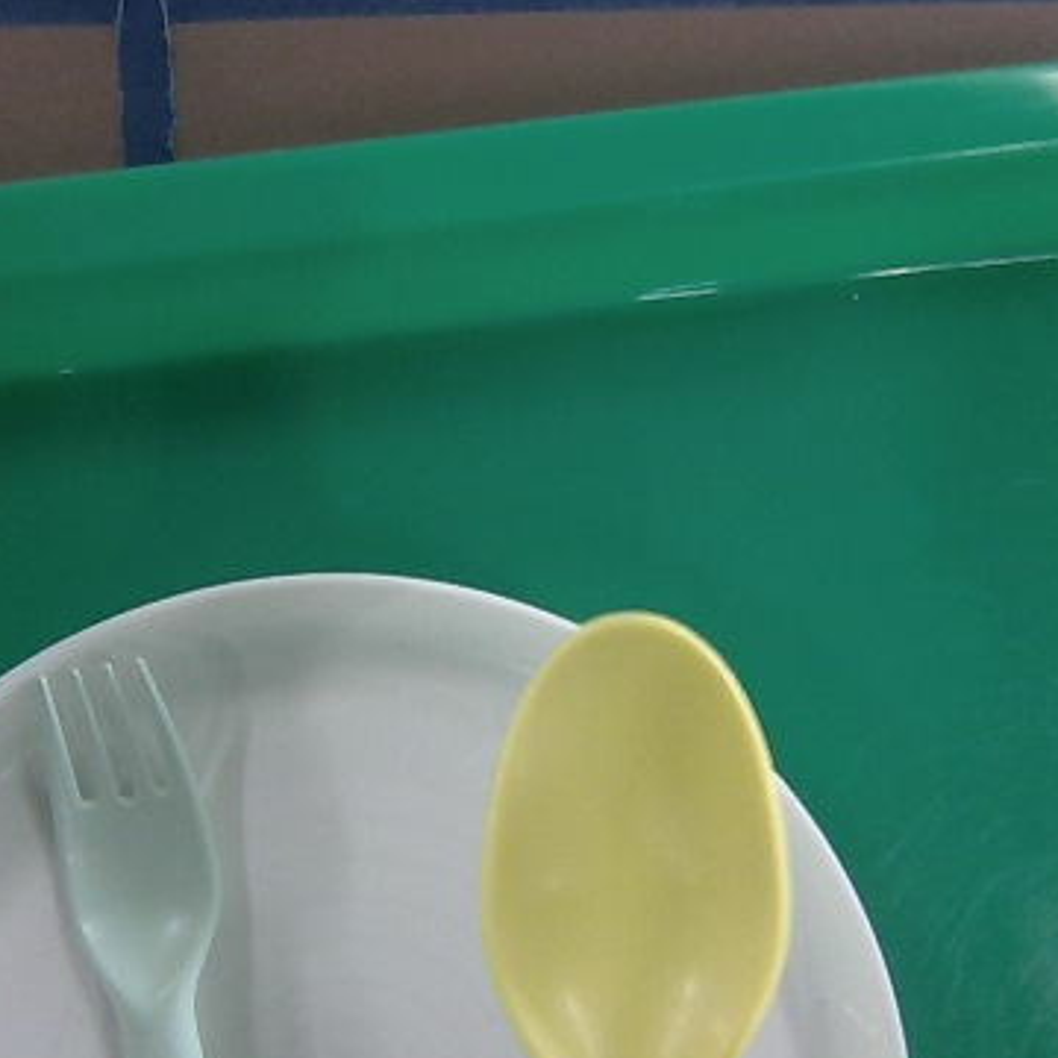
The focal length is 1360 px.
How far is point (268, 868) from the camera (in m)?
0.234
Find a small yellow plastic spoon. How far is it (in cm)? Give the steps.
Location: (636, 877)
Edge pixels: (486, 940), (786, 940)
Span in the image = 786 - 486 = 300 px
Real span ≈ 3.3 cm
Distance from the camera = focal length × real span / span in the image = 1360 × 3.3 / 300 = 15.0 cm
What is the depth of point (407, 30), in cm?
24.2
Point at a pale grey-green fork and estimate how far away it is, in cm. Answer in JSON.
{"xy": [139, 877], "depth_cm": 22.7}
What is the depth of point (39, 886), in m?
0.231
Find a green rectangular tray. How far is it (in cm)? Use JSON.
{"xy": [1015, 401], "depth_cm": 24.5}
